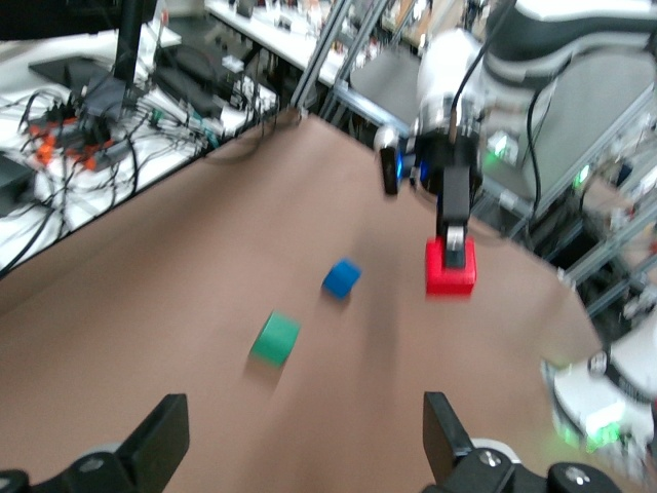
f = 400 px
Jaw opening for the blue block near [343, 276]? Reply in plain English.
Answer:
4.8 centimeters, roughly.
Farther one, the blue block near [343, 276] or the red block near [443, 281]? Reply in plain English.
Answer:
My answer is the blue block.
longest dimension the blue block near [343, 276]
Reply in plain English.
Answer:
Estimated 7.2 centimeters.
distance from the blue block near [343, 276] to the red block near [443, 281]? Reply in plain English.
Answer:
I get 34.9 centimeters.
